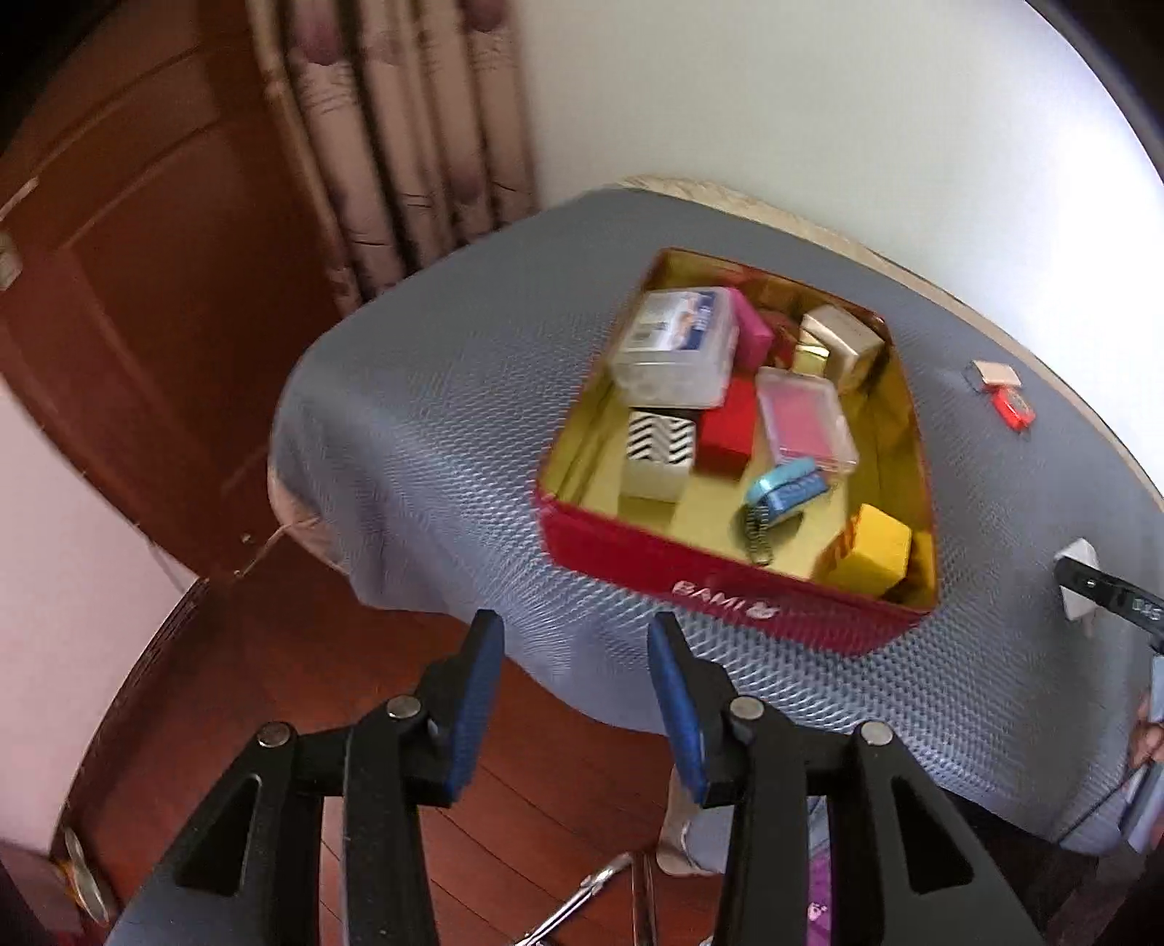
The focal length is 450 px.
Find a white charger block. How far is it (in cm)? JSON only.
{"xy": [660, 444], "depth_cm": 19.6}
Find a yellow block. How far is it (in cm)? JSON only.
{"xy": [866, 559], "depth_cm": 16.7}
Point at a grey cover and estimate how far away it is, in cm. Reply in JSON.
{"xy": [418, 418], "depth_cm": 26.8}
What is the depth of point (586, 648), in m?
0.241
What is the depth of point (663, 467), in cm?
19.5
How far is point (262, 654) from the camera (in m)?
0.724
